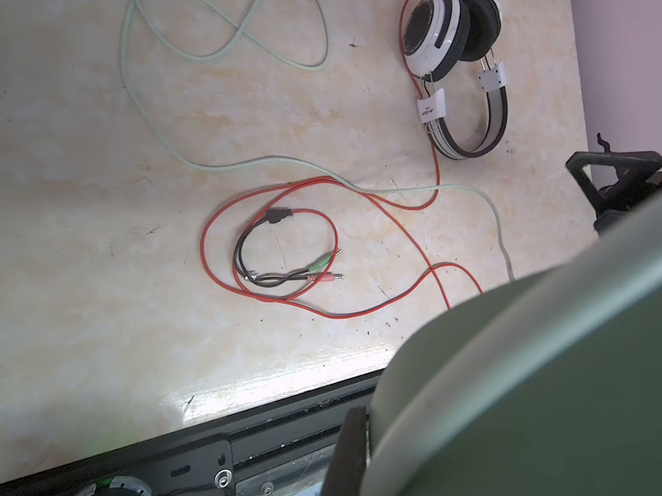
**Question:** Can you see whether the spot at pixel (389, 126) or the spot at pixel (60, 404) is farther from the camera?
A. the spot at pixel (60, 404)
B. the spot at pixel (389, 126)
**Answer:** B.

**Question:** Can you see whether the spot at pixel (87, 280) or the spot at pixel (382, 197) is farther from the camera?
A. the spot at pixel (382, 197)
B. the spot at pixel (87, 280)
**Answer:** A.

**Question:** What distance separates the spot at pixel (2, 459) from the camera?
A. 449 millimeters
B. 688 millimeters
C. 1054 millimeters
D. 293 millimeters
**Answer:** D.

